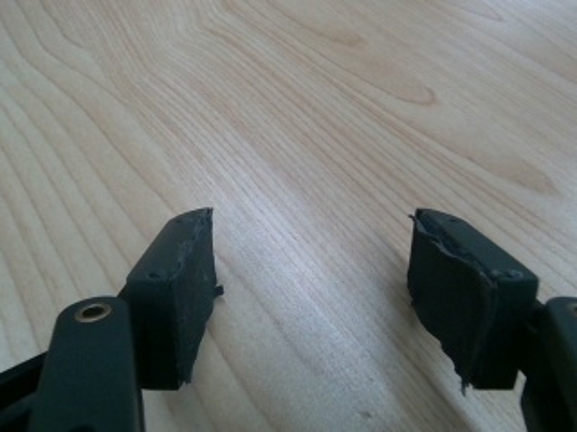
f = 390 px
[INFO] range to pixel x=440, y=324: 8.0 centimeters
[INFO] closer to camera (pixel x=370, y=360 vs pixel x=118, y=94): pixel x=370, y=360
[INFO] nearest pick (pixel x=238, y=54, pixel x=574, y=256): pixel x=574, y=256
[INFO] pixel x=24, y=389 depth estimate: 5.9 centimeters
[INFO] camera range to pixel x=247, y=202: 12.2 centimeters
[INFO] straight-line distance pixel x=370, y=360 to pixel x=238, y=54: 12.5 centimeters
[INFO] real distance pixel x=440, y=324 to pixel x=247, y=202: 6.6 centimeters
